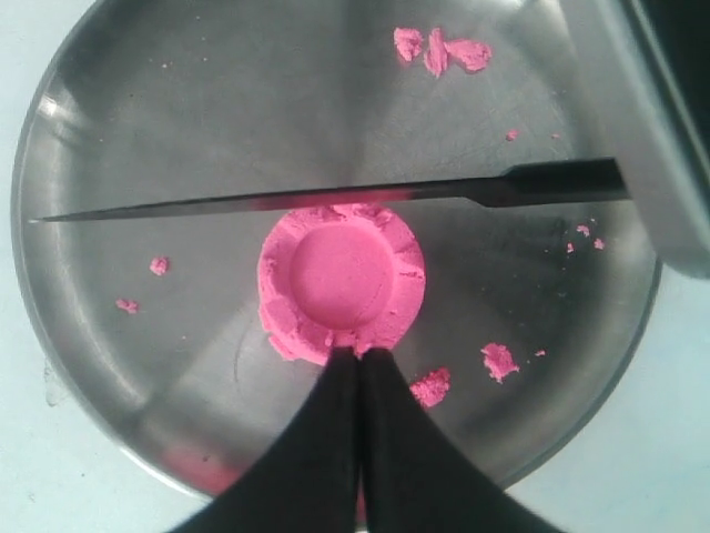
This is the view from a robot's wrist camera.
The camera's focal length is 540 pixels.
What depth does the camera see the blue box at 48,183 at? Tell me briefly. I can't tell, because I don't see any blue box.
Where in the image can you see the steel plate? 166,110
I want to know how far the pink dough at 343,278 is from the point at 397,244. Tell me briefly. Roughly 2.3 centimetres in a straight line.
